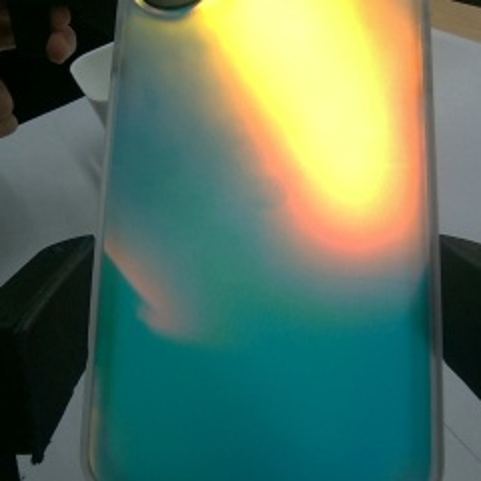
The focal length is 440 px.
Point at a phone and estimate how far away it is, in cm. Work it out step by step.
Pixel: (265, 375)
Endpoints: (99, 240), (435, 240)
Size in pixels = 435 − 99 = 336 px
Physical size ≈ 6.2 cm
Distance = focal length × physical size ÷ size in pixels = 440 × 6.2 ÷ 336 = 8.1 cm
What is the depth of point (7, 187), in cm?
44.3
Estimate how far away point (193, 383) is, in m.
0.08
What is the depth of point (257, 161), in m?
0.08
